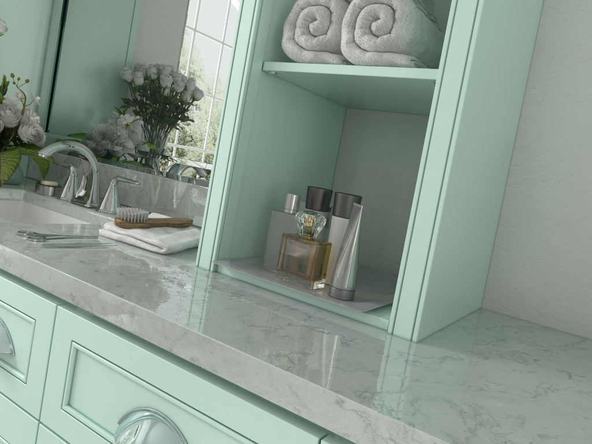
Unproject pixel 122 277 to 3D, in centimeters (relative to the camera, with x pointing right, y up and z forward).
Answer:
(-30, -14, 90)

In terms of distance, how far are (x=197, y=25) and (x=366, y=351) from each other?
1.35 metres

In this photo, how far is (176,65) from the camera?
5.83 feet

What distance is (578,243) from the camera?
3.59 feet

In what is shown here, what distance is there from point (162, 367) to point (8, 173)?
131 centimetres

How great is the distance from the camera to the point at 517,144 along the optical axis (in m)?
1.17

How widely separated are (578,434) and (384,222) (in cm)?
78

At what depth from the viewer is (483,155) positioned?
96 centimetres

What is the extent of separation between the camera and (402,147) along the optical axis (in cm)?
132

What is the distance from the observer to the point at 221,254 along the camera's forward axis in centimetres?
108

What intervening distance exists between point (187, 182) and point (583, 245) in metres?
1.16

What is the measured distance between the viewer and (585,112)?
43.3 inches

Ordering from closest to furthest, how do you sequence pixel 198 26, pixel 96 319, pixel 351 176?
pixel 96 319 < pixel 351 176 < pixel 198 26

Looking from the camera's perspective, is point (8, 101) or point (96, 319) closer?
point (96, 319)

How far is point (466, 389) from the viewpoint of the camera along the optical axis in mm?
665

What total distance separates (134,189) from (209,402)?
1.28 metres

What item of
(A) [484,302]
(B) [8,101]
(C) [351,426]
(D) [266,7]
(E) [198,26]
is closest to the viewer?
(C) [351,426]

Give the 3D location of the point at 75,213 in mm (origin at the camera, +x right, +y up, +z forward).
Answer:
(-714, -43, 1659)

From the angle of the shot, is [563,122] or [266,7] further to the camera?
[563,122]

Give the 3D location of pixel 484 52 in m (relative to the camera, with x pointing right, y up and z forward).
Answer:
(0.31, 0.25, 0.85)

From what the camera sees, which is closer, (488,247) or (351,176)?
(488,247)

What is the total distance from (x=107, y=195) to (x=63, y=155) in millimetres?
602

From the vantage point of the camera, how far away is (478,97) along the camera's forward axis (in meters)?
0.87
